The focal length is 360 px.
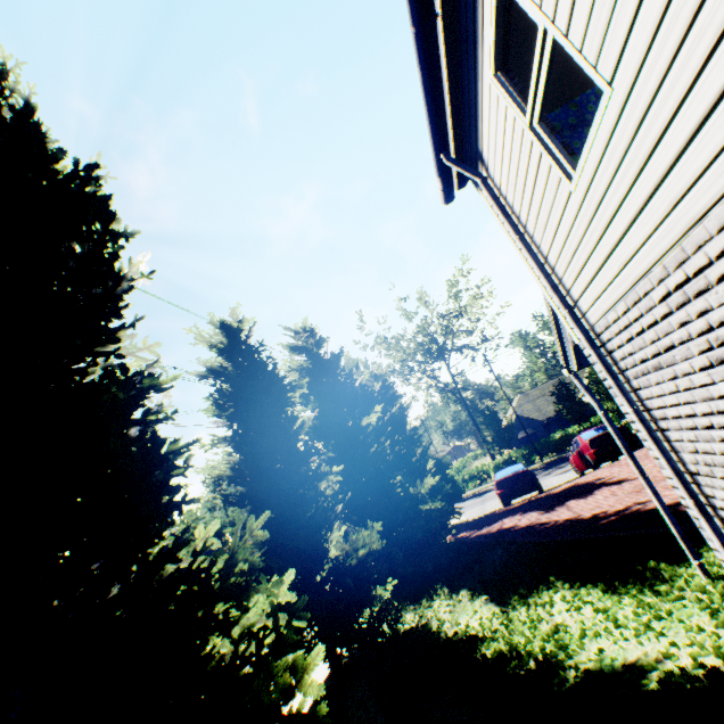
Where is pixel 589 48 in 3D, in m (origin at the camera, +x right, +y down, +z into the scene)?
(1.45, -2.00, 2.32)

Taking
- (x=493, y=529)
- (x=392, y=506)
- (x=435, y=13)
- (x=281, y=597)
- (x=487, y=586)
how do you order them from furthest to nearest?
1. (x=392, y=506)
2. (x=493, y=529)
3. (x=487, y=586)
4. (x=281, y=597)
5. (x=435, y=13)

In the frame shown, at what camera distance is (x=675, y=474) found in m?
3.79

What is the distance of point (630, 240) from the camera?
2.85 m

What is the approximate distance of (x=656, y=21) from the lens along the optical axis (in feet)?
6.02

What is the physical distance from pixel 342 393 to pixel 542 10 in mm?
12227

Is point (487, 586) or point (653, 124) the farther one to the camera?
point (487, 586)

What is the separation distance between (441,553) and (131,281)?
10.4m

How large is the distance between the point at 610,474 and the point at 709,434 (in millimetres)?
10860

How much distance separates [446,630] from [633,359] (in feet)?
22.5

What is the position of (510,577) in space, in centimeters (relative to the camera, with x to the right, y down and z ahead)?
(316, 461, 776)

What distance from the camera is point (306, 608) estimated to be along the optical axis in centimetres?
776

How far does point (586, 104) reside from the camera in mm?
5301

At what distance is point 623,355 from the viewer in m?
3.85

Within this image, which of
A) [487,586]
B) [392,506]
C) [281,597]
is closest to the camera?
[281,597]

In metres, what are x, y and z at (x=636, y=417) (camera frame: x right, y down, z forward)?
(3.01, 0.61, 3.99)

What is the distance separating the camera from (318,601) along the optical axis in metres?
7.41

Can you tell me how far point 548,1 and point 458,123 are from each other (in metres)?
2.65

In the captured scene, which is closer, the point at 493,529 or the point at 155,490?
the point at 155,490

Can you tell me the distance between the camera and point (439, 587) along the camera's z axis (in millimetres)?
9257

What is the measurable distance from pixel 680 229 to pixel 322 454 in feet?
26.6

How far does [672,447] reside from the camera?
3.81 m

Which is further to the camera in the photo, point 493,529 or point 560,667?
point 493,529
